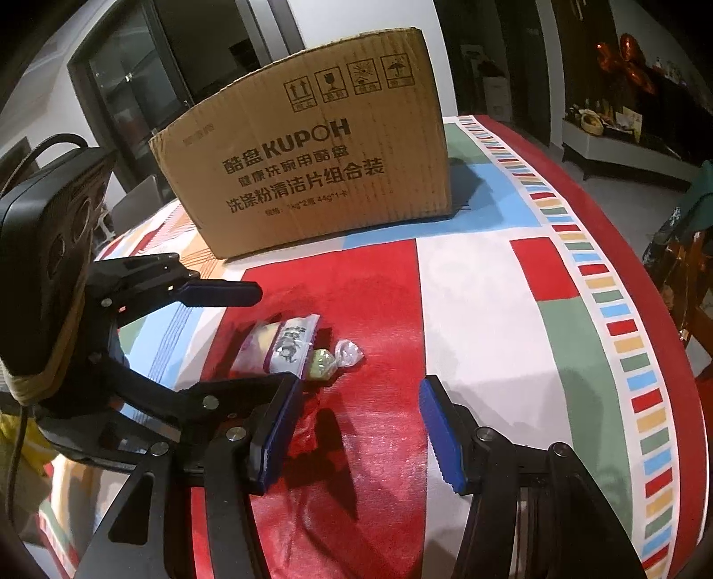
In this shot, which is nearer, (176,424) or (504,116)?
(176,424)

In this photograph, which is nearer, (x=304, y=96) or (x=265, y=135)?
(x=304, y=96)

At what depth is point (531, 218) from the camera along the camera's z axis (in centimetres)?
18.6

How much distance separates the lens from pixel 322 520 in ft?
0.321

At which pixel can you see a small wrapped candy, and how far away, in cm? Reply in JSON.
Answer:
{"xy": [350, 352], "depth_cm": 14.7}

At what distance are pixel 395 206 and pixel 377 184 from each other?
24 mm

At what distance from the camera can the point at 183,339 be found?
0.669 feet

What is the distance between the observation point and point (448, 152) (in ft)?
0.990

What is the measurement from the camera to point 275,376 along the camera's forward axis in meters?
0.122

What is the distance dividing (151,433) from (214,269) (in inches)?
8.70

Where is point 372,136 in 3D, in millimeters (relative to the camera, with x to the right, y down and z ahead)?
(8, -114, 158)

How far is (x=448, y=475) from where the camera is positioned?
71mm

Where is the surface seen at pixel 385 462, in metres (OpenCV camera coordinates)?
(0.011, 0.071, 0.110)

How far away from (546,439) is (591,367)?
48 mm

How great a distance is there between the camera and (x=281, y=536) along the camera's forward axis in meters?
0.094

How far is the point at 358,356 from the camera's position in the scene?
5.72 inches

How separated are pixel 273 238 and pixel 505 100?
346.9 cm

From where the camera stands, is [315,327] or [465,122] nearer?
[315,327]
